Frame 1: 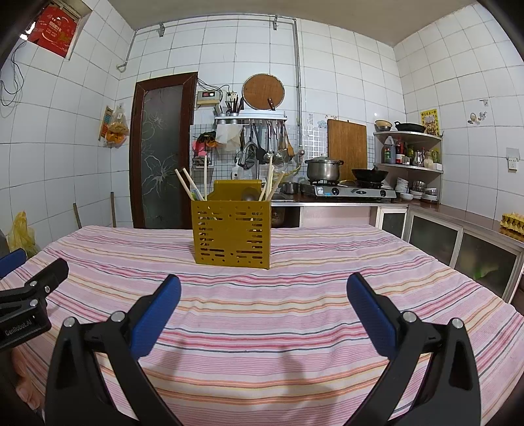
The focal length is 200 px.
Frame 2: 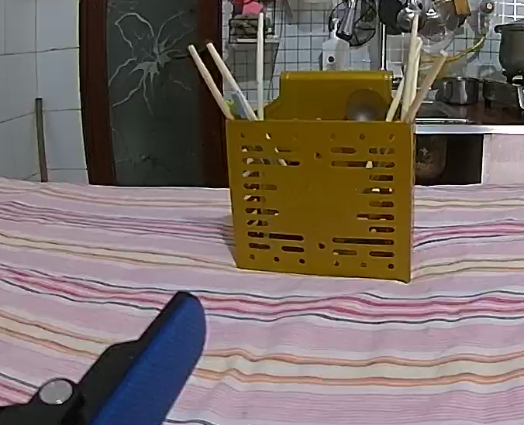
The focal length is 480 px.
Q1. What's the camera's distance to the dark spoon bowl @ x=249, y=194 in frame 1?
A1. Roughly 435 millimeters.

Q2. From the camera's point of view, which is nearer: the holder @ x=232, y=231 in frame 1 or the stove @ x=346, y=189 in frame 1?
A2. Pretty sure it's the holder.

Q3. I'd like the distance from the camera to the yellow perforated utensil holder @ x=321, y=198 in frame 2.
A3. Roughly 381 millimeters from the viewpoint.

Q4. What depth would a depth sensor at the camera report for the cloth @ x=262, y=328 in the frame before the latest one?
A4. Roughly 219 millimeters from the viewpoint.

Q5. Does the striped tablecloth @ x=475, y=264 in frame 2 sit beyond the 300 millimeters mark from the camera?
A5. Yes.

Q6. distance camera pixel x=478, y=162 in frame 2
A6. Around 1129 millimeters.

